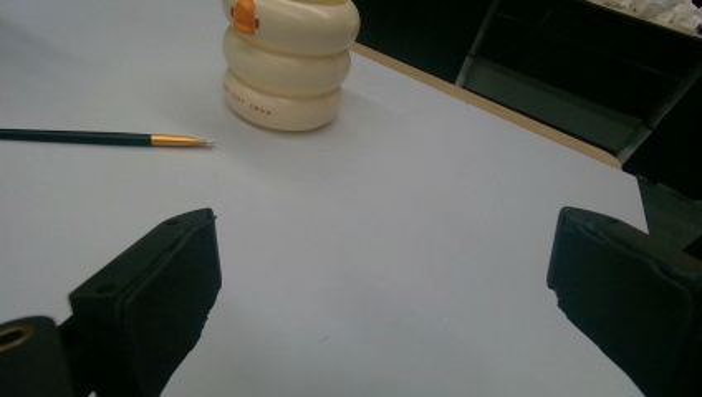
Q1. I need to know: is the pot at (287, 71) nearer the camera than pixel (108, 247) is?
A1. nope

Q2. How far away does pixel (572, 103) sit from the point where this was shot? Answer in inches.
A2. about 61.4 inches

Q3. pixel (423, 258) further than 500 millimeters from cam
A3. nope

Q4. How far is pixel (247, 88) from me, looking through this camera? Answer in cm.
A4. about 27.7 centimeters

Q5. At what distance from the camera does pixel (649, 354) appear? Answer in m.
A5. about 0.065 meters

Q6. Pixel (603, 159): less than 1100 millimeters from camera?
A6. yep

